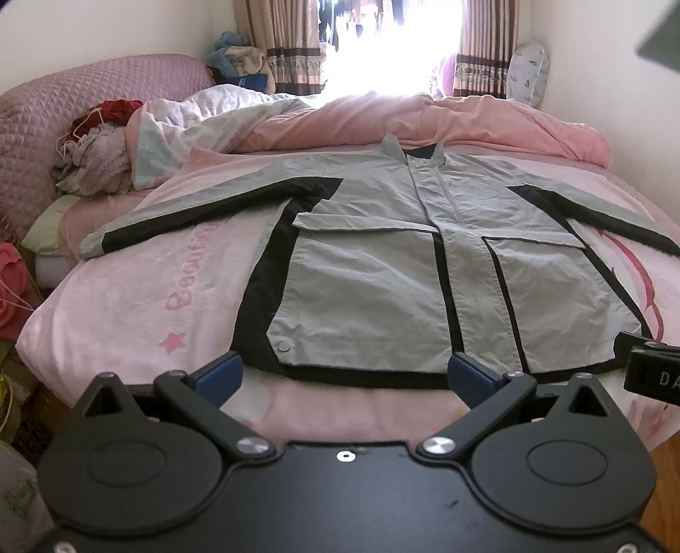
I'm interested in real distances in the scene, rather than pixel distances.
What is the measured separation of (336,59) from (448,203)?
115.51 inches

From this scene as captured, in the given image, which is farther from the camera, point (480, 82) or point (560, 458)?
point (480, 82)

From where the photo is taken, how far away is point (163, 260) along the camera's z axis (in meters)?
0.44

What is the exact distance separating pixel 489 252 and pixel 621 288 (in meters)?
0.22

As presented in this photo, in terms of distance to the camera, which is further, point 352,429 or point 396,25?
point 396,25

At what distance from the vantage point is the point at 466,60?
2072mm

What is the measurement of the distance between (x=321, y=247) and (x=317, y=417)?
232mm

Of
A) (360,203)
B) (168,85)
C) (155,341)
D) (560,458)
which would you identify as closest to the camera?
(560,458)

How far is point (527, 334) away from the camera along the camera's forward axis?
0.30 m

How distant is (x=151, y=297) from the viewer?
373mm

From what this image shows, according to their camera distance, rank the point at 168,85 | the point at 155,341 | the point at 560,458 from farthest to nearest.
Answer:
1. the point at 168,85
2. the point at 155,341
3. the point at 560,458

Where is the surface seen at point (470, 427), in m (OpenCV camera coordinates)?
(0.028, 0.037, 0.065)

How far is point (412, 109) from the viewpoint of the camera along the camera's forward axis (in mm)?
944

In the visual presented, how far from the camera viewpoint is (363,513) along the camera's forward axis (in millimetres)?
42

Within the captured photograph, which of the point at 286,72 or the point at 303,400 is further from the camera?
the point at 286,72

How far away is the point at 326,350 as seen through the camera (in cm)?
29.8

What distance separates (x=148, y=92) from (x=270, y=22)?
1.33 metres

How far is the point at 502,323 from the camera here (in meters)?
0.31

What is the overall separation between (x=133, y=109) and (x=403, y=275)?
126.1 centimetres

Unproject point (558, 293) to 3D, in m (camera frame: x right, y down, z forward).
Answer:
(0.267, 0.024, 0.340)

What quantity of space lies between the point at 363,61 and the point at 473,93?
1.35m

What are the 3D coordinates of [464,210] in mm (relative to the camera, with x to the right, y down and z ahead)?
(202, -115, 529)

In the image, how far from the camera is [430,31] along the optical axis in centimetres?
240.1
